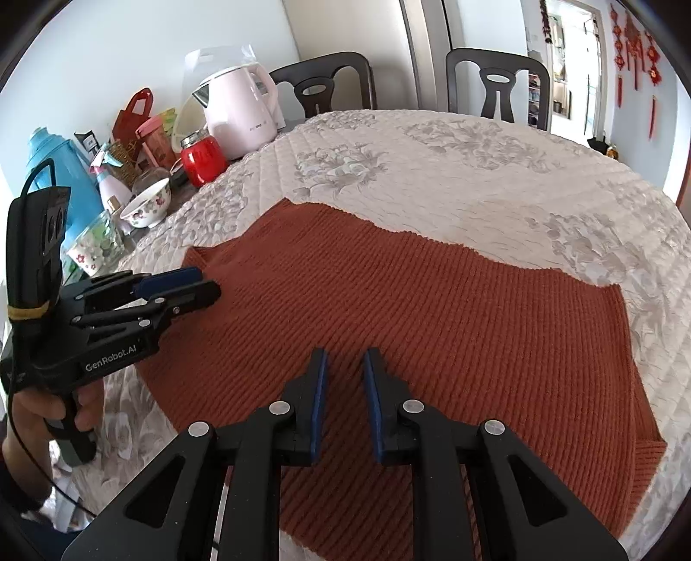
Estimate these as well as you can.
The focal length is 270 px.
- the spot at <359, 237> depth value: 18.4 centimeters
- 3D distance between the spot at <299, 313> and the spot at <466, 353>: 9.1 centimeters
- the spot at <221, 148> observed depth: 43.1 centimeters
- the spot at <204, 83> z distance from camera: 34.4 centimeters
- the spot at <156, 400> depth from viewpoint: 12.1 centimeters
